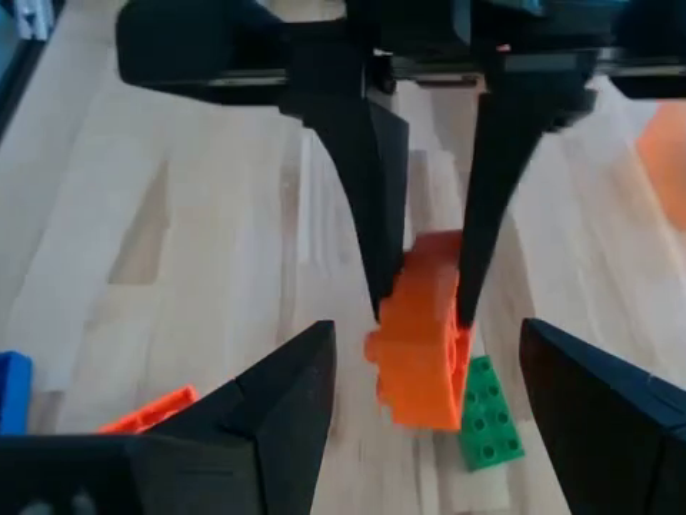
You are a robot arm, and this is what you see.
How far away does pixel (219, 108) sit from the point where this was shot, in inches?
Somewhere near 16.2 inches.
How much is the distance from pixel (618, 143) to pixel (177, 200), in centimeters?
About 39.9 centimeters, straight-line.
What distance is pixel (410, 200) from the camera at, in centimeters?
Close to 37.3 centimeters.
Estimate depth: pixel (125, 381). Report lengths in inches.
Depth: 11.6 inches.
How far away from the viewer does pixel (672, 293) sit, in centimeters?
Maybe 34.2 centimeters.
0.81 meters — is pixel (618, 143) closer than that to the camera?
yes
